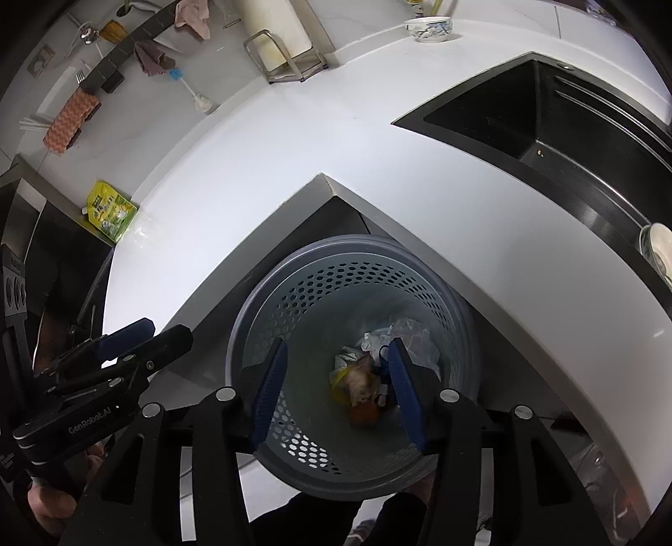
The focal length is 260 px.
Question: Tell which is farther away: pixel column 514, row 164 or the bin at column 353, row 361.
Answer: The bin at column 353, row 361, it's more distant.

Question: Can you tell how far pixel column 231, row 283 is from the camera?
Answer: Somewhere near 267 millimetres.

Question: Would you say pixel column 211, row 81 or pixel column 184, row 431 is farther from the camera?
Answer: Farther: pixel column 211, row 81

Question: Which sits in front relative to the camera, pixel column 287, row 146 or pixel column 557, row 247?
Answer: I'd say pixel column 557, row 247.

